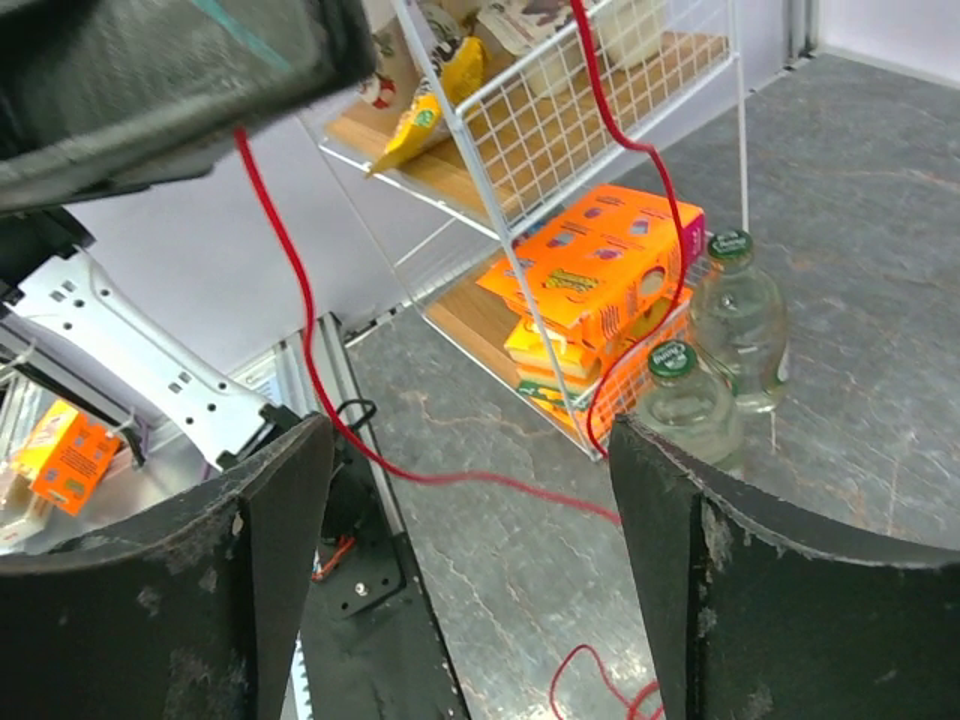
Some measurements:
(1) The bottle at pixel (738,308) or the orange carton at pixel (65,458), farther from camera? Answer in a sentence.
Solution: Of the two, the bottle at pixel (738,308) and the orange carton at pixel (65,458), the farther is the orange carton.
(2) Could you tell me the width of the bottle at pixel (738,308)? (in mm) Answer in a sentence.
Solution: The real width of the bottle at pixel (738,308) is roughly 60 millimetres.
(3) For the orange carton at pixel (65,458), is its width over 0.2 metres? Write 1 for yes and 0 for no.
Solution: 0
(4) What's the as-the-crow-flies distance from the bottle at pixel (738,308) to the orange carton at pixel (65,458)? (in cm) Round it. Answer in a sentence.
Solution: The bottle at pixel (738,308) and the orange carton at pixel (65,458) sit about 76 centimetres from each other.
